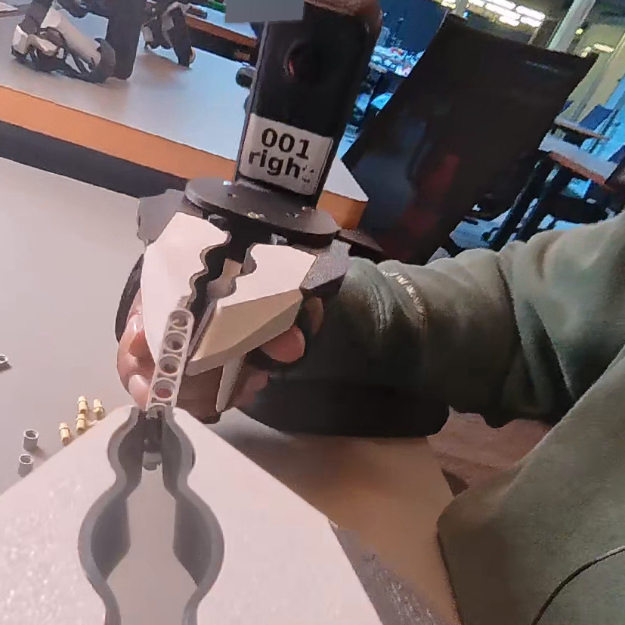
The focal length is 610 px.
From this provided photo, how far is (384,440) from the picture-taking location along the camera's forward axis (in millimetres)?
432

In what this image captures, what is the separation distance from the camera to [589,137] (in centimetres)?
586.0

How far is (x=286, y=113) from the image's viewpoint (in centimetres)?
30.8

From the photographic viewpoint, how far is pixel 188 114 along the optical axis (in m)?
0.86

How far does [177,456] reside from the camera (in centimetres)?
11.4

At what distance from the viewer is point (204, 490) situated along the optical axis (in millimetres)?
98

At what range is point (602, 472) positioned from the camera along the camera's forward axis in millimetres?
298

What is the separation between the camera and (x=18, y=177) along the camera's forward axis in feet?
2.04

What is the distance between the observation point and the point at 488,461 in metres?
0.51
